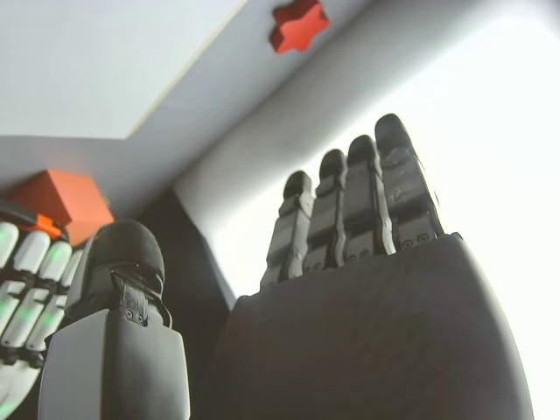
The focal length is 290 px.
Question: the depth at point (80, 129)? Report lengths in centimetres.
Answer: Maybe 25.8 cm.

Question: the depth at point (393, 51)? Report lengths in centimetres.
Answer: Maybe 34.7 cm.

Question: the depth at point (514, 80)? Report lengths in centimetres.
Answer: Maybe 31.7 cm.

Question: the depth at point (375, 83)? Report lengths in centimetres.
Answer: Maybe 36.3 cm.

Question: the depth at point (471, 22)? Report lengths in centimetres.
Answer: Maybe 31.5 cm.

